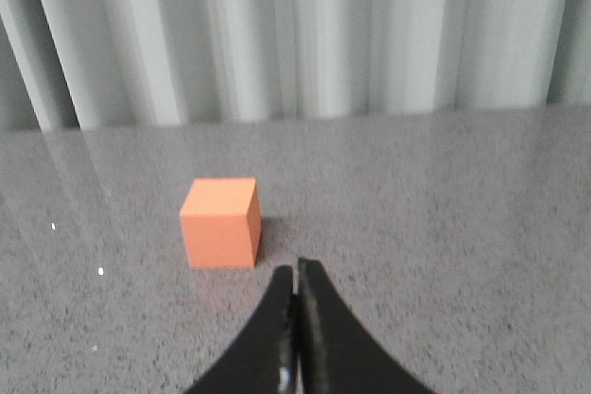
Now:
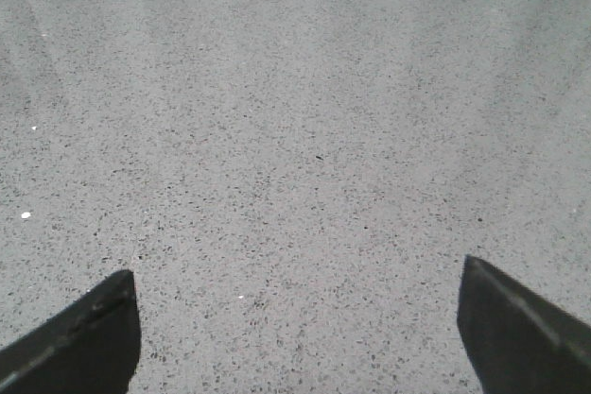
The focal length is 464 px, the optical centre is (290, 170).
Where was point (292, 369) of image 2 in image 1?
out of view
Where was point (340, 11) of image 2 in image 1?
[359, 150]
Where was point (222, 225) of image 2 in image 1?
hidden
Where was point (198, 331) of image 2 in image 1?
out of view
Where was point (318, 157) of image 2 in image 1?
[349, 277]
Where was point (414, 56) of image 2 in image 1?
[429, 182]
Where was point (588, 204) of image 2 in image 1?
out of view
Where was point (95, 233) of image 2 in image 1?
[154, 361]
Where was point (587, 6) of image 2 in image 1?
[585, 124]
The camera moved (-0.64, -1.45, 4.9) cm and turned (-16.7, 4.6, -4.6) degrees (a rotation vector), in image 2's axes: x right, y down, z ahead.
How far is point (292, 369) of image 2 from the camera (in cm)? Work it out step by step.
In image 1: out of view, so can't triangulate
Depth ~ 25.4 cm
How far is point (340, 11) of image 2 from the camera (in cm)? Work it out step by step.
In image 1: (359, 150)
Lens distortion: small
Corrected for the turn = (359, 150) rotated by (16.7, -4.6, 4.6) degrees = (331, 14)
Parallax in x = 331 - 340 = -9 px, too small to triangulate
Depth ~ 53.6 cm
